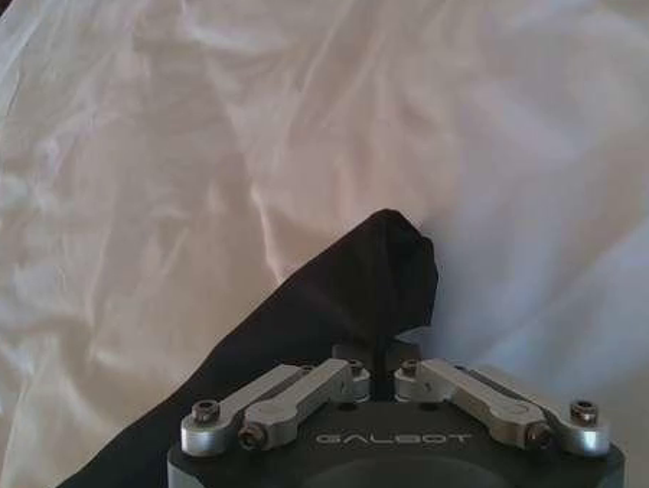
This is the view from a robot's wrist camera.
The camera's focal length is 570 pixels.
- Camera distance of the surface at (85, 285)? Tell me briefly.
- Close to 0.51 m.
- How much extra depth does the surface at (64, 214) have over the surface at (332, 77)? Tell me briefly.
- My estimate is 0.19 m.
- Please tell me the depth of the surface at (78, 16) as seen from the camera. Tell me briefly.
- Around 0.90 m.
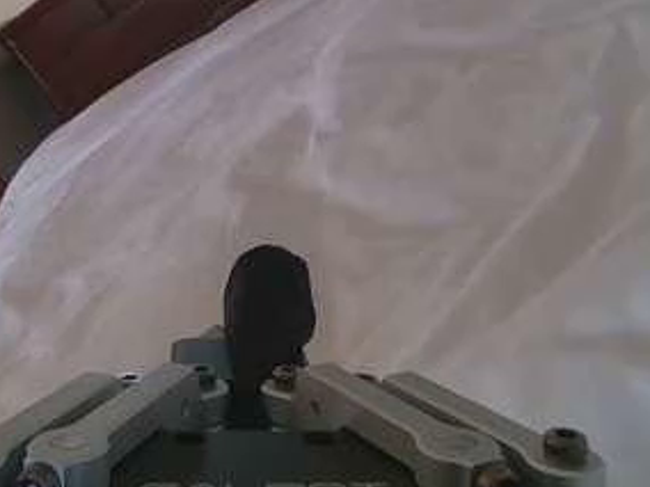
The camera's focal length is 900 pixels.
- Camera distance of the surface at (122, 65)? Tell me briefly.
- Close to 3.12 m.
- How much extra depth does the surface at (179, 14) have over the surface at (67, 216)? Tell me briefly.
- My estimate is 2.04 m.
- Please tell me the depth of the surface at (3, 257) as seen from the camera. Tell me briefly.
- Around 1.05 m.
